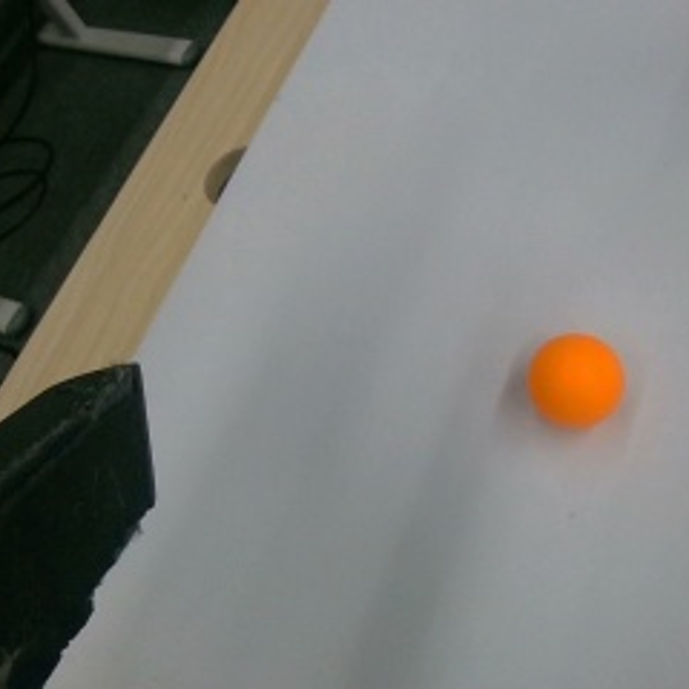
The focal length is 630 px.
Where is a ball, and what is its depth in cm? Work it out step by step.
Position in the image: (572, 383)
Opposite edges: (523, 381), (627, 381)
Size in the image = 627 - 523 = 104 px
True size ~ 4.2 cm
Depth = focal length * true size / size in the image = 630 * 4.2 / 104 = 25.4 cm
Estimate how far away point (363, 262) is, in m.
0.345
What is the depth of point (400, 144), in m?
0.373
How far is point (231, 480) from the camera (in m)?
0.311
